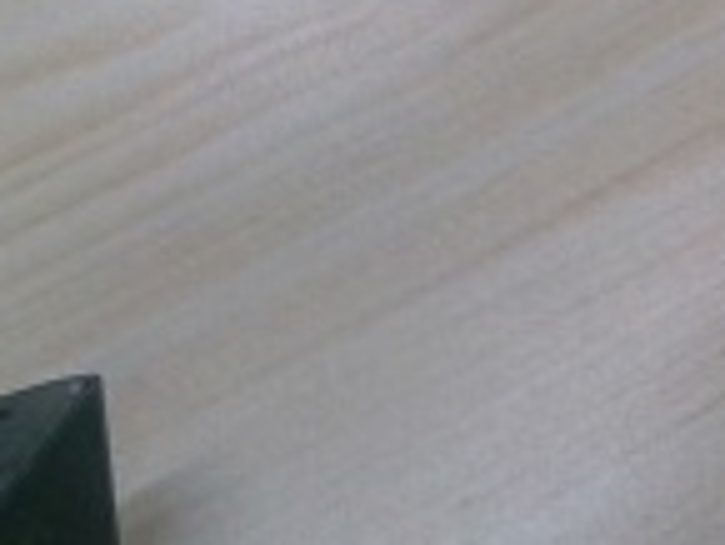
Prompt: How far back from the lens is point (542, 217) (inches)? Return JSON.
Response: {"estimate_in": 5.2}

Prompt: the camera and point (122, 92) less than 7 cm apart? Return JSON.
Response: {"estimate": false}

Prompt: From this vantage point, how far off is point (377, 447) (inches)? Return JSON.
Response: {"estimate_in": 4.6}

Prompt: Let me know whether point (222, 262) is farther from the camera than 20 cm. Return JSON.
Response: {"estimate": false}

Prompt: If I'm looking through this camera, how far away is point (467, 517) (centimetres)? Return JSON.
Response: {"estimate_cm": 11.1}

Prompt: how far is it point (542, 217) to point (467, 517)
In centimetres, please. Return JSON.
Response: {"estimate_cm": 3.9}

